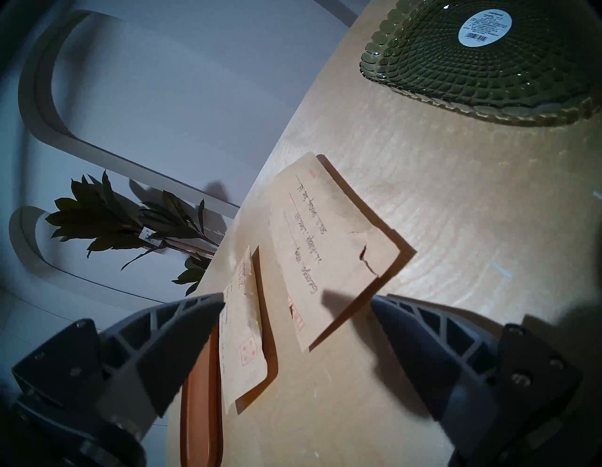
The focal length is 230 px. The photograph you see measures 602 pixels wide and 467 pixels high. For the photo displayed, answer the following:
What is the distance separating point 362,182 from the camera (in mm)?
173

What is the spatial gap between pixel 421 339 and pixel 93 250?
5.216 feet

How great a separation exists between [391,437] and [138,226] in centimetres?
158.1

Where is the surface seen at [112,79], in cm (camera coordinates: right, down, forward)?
(-108.3, -89.1, 107.3)

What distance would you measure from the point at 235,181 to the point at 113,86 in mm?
955

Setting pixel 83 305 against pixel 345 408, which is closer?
pixel 345 408

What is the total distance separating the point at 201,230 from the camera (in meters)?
1.439

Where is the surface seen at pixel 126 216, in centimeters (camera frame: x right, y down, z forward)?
(-101.0, -8.8, 124.7)

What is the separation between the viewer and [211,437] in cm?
21.4

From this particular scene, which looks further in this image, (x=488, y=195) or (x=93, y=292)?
(x=93, y=292)

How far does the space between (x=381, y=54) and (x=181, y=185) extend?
62.68 inches

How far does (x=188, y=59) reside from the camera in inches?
44.21

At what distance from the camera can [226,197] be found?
165.9 cm

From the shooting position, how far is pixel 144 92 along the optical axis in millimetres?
1168

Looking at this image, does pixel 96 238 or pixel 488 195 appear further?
pixel 96 238

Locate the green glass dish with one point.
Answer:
(488, 75)

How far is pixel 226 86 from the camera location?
1252 mm

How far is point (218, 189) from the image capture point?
1615 millimetres
